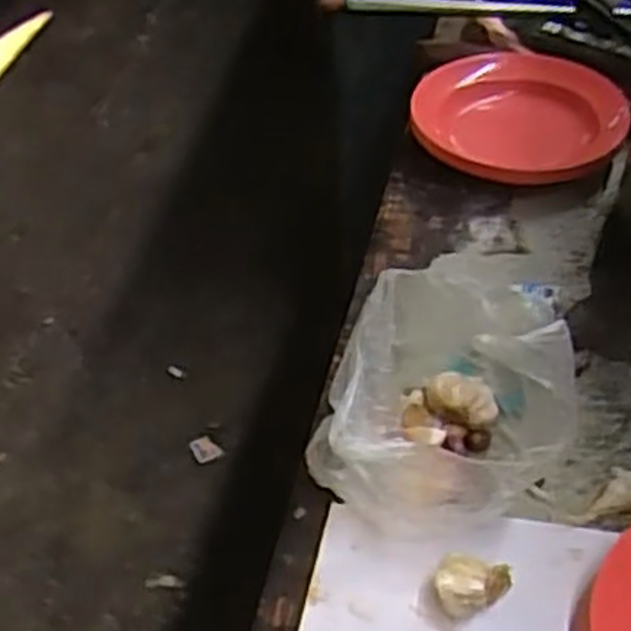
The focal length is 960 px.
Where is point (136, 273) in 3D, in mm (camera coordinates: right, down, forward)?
(-368, -84, 1977)

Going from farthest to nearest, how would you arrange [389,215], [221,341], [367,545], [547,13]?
[221,341] → [547,13] → [389,215] → [367,545]

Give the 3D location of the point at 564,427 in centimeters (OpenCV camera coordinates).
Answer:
(15.1, 6.8, 57.7)

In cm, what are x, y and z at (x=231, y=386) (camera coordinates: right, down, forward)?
(-15.1, 12.9, 171.7)

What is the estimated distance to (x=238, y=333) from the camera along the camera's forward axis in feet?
5.934

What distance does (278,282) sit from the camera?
6.234 ft

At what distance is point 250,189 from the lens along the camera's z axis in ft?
6.804

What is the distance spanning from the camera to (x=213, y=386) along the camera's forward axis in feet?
5.664

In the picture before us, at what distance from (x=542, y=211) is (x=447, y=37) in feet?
1.158

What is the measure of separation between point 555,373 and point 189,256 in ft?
4.906

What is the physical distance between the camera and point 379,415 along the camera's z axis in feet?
2.079

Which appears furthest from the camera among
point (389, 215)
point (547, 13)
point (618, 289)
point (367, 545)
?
point (547, 13)

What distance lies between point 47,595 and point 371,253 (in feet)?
2.830

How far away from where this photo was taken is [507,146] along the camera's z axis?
3.325ft

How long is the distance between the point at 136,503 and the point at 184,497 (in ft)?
0.260

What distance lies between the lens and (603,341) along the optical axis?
81.3cm

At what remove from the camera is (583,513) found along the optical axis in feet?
2.196

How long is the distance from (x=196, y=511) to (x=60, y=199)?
2.991 feet

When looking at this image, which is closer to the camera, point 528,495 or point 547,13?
point 528,495

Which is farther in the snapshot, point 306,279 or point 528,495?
point 306,279

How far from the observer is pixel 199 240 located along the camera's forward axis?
79.75 inches

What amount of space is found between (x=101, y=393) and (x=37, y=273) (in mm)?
418

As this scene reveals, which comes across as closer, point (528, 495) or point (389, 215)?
point (528, 495)
